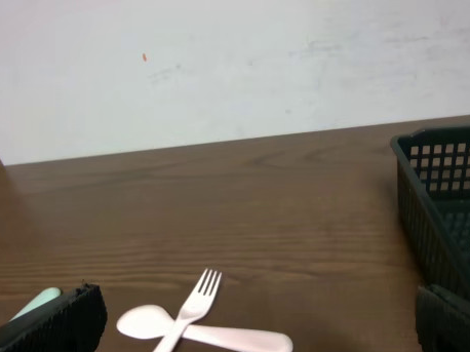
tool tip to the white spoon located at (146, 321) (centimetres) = 24
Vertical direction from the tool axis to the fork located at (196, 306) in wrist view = down
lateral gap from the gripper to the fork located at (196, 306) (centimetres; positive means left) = +5
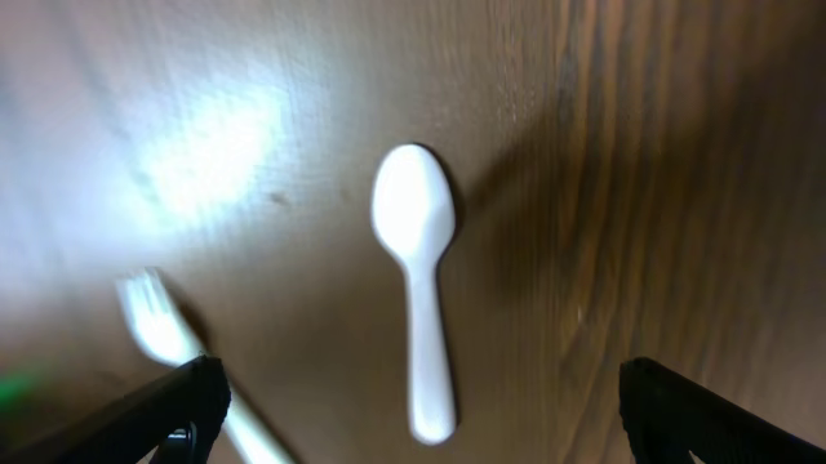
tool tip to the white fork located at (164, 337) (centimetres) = 19
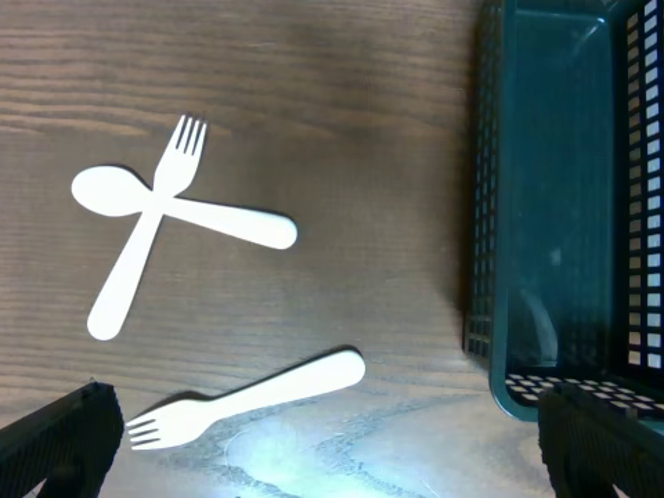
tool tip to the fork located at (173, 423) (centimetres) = 23
